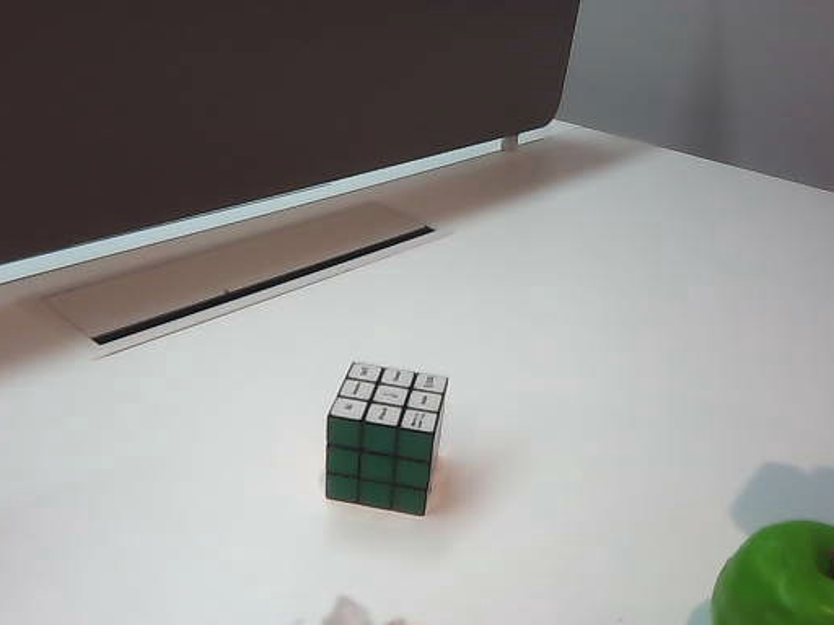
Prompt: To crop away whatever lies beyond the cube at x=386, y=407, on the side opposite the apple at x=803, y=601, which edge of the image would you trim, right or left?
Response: Left.

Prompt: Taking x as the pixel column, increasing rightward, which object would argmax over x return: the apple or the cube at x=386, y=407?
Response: The apple.

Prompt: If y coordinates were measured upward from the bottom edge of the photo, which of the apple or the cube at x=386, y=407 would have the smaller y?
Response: The apple.

